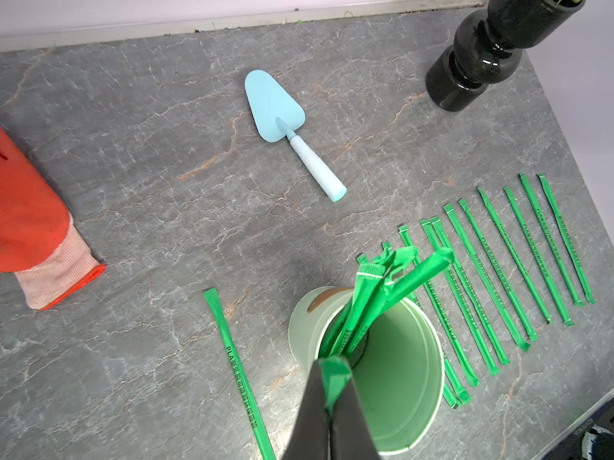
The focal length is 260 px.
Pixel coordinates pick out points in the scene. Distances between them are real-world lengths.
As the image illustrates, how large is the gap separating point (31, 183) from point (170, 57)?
0.22 meters

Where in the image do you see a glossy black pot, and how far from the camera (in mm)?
(478, 51), 344 mm

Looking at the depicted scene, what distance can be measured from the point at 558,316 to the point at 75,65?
788 mm

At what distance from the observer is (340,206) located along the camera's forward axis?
1.219ft

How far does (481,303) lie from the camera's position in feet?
1.26

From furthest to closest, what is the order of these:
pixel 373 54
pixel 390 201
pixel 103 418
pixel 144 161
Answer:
pixel 373 54, pixel 390 201, pixel 144 161, pixel 103 418

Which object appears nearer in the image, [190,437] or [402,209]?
[190,437]

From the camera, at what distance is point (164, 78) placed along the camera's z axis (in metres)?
0.36

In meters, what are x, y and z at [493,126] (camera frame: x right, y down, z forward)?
(0.344, -0.179, 0.453)

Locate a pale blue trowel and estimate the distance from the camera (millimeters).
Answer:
(274, 108), 366 millimeters

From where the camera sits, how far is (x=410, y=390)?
0.21m

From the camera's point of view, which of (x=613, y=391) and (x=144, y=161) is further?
(x=613, y=391)

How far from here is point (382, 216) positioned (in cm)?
38.1

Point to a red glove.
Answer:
(3, 199)

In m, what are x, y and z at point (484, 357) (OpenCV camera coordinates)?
(0.264, 0.178, 0.370)

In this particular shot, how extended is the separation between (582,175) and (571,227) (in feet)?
0.38

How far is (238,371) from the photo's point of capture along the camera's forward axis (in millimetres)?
308

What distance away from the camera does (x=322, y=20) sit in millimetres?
422

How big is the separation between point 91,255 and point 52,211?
0.197ft

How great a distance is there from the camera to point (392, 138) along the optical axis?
408 mm
